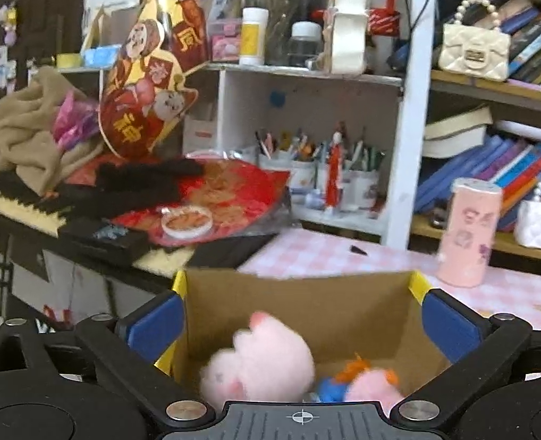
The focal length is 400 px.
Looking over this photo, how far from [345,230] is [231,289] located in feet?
1.608

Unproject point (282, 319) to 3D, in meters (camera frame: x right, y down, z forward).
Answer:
(0.011, 0.099, 0.388)

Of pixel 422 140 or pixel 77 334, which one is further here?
pixel 422 140

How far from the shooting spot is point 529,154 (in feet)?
2.101

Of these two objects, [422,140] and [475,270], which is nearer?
[475,270]

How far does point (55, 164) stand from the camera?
2.722 ft

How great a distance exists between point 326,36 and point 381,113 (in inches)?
13.19

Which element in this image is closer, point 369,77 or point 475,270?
point 475,270

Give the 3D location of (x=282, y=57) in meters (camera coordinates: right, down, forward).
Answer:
(0.022, -0.355, 0.818)

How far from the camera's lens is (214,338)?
39.3 centimetres

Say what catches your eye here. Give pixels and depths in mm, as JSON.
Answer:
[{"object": "box", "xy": [303, 300], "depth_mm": 381}, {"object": "keyboard", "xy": [37, 204], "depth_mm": 761}]

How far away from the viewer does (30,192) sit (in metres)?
0.800

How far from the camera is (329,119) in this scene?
0.981 meters

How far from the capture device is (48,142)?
880mm

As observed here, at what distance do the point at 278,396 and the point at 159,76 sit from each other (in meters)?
0.670

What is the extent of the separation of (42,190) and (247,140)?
0.500 meters

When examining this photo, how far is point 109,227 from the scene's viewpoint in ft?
1.991

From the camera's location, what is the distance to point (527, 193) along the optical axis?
0.641 meters
